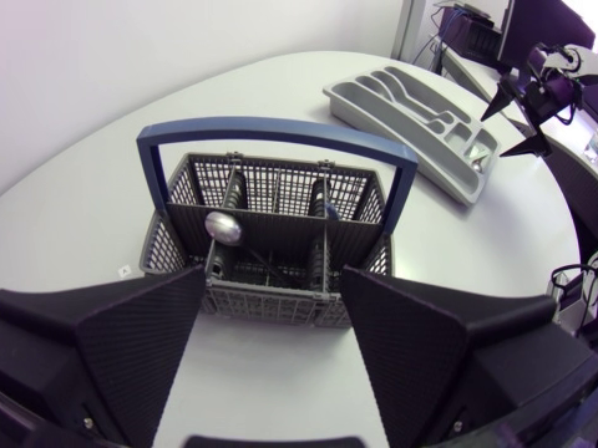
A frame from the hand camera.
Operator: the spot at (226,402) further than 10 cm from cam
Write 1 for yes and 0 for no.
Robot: 1
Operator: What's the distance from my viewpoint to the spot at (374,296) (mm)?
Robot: I'd estimate 83 mm.
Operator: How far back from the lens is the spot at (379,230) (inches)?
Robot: It's roughly 10 in from the lens.
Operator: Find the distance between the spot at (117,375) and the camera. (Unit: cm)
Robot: Estimated at 5 cm.
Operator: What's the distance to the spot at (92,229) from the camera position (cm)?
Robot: Roughly 35 cm.
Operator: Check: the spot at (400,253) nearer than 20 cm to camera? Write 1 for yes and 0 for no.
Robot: 0
